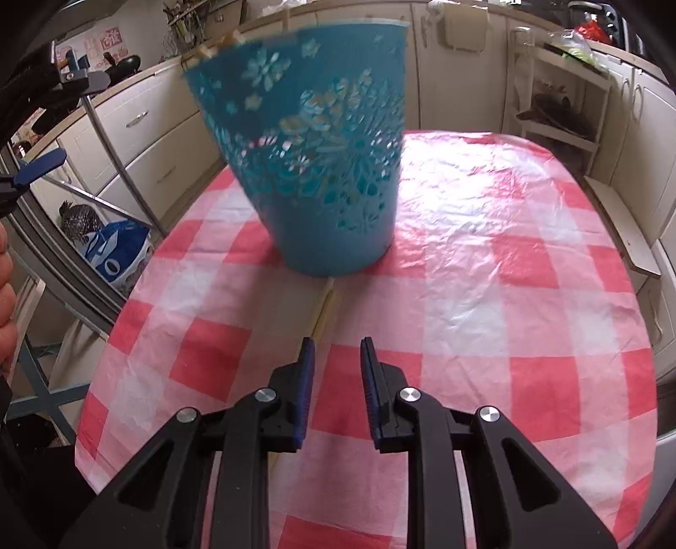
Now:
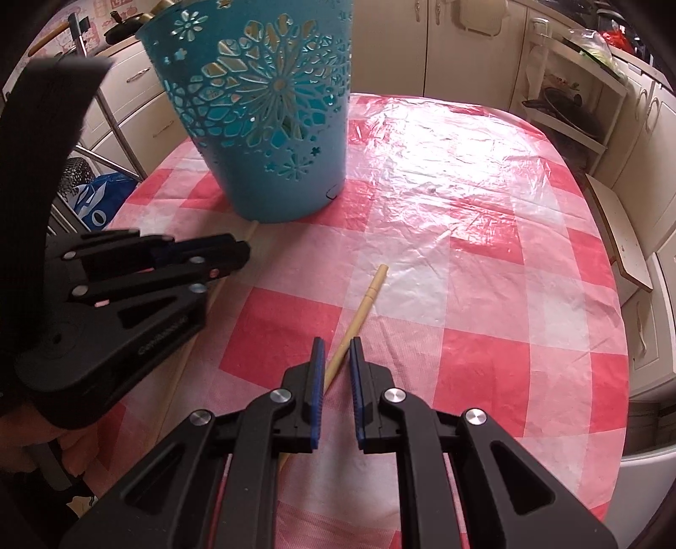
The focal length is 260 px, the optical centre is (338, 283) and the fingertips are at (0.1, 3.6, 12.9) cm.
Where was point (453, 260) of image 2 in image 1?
[505, 294]
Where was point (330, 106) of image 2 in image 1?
[393, 162]
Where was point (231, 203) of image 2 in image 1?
[282, 257]
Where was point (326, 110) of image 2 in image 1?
[391, 166]
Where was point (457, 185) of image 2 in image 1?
[493, 221]
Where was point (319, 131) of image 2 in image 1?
[385, 187]
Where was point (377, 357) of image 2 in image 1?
[460, 391]
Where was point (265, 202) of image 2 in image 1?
[328, 257]
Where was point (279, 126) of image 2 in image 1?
[355, 185]
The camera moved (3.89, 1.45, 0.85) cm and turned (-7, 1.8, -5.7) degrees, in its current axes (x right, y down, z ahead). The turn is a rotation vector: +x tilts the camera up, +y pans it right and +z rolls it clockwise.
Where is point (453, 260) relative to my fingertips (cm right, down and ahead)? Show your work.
Match in image 1: (505, 294)
Lens distortion: too large to triangulate
Depth by eye ≈ 14.6 cm
Right of the camera ≈ 7.0 cm
Down from the camera ≈ -1.4 cm
From the fingertips = (right, down, depth) - fingertips = (7.0, -1.4, 14.6) - (0.1, 3.6, 12.9) = (6.9, -5.0, 1.7) cm
Between the fingers? no
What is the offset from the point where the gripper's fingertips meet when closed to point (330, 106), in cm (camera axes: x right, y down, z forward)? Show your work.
Match in image 1: (393, 162)
Lens distortion: too large to triangulate
Depth by eye ≈ 11.6 cm
Right of the camera ≈ -0.4 cm
Down from the camera ≈ -9.5 cm
From the fingertips = (right, down, depth) - fingertips = (-0.4, -9.5, 11.6) - (0.1, 3.6, 12.9) = (-0.5, -13.1, -1.3) cm
Between the fingers? no
